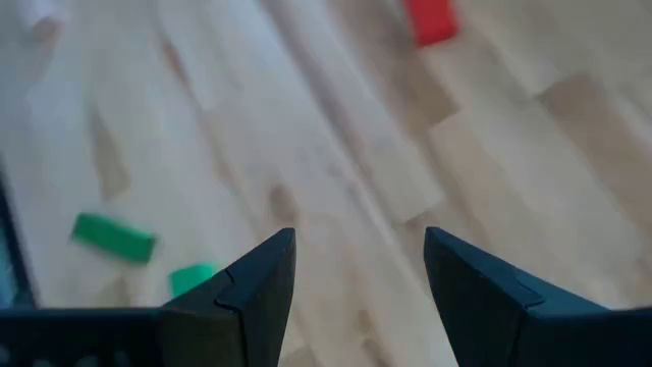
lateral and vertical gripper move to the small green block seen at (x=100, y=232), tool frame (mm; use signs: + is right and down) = -210, +82
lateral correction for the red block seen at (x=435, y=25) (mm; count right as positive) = +64
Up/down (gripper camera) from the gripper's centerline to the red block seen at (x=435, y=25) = up
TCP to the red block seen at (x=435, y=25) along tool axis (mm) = 170
